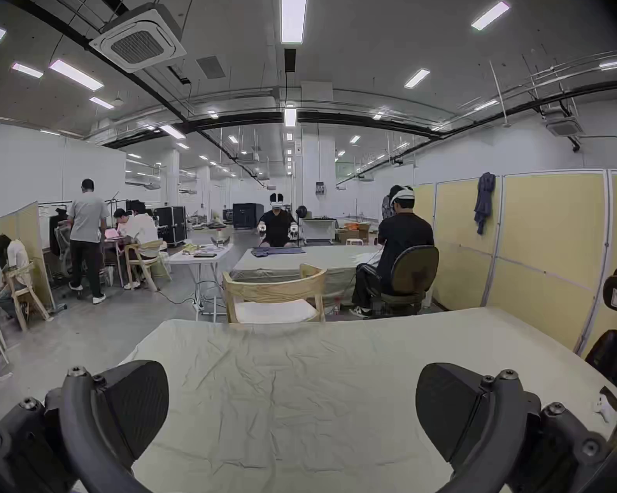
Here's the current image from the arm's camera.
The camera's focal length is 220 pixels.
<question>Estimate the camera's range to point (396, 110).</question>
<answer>Looks like 6.79 m.</answer>
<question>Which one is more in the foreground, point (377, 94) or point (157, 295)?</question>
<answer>Point (157, 295).</answer>
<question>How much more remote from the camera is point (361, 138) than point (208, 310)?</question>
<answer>Depth difference is 5.80 m.</answer>
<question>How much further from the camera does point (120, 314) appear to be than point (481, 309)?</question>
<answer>Close to 0.68 m.</answer>
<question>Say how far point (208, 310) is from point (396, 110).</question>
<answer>I'd say 8.52 m.</answer>
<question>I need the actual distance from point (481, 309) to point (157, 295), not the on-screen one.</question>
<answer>The distance is about 3.27 m.</answer>
